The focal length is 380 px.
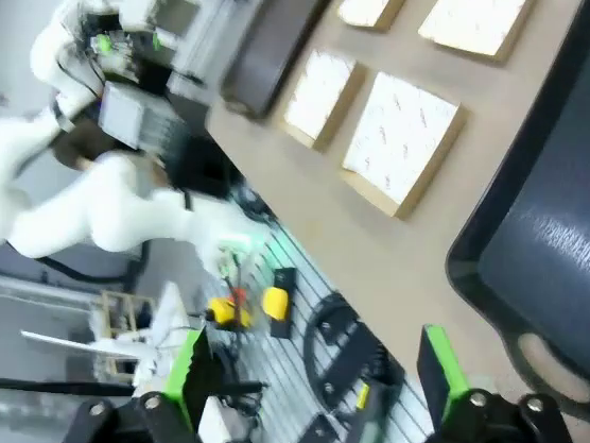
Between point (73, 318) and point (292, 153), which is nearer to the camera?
point (292, 153)

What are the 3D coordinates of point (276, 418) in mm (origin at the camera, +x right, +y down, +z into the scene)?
(-42, 419, 751)

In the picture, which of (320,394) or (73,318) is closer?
(320,394)

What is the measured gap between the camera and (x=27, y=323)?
2.98m

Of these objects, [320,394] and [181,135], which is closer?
[320,394]

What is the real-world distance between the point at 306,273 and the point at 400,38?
481 millimetres

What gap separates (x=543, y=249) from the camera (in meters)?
0.28

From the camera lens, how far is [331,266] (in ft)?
1.66

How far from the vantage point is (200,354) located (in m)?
0.12

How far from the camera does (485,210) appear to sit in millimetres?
319

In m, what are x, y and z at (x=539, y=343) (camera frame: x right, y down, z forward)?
(0.203, 0.101, 0.265)

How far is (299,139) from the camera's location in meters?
0.59

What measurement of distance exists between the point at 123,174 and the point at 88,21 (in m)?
0.36

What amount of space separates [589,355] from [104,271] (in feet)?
16.25

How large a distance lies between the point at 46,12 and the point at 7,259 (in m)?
2.70

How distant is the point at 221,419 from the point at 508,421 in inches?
35.47

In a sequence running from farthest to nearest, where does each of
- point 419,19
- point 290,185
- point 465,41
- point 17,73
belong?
point 17,73 → point 290,185 → point 419,19 → point 465,41

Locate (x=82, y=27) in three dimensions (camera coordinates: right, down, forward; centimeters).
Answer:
(-39.5, -36.0, 57.3)

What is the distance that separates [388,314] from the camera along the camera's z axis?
41.4cm

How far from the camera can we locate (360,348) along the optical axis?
60.1 centimetres

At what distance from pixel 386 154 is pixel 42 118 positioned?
2.516 ft

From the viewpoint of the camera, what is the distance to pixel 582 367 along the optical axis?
23.0 centimetres

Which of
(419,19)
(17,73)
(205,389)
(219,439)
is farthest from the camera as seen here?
(17,73)
